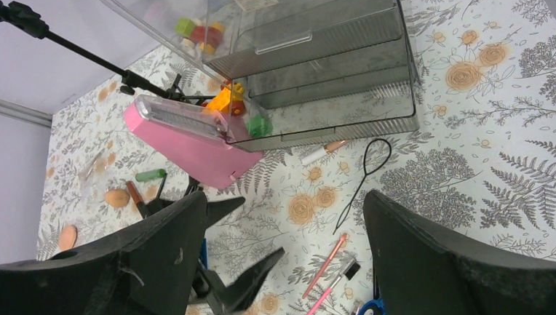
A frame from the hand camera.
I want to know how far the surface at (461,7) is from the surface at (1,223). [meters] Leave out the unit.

1.078

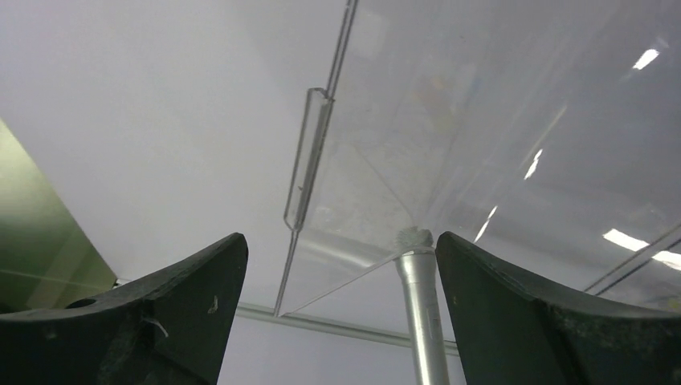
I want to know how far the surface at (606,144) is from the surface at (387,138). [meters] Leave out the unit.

0.204

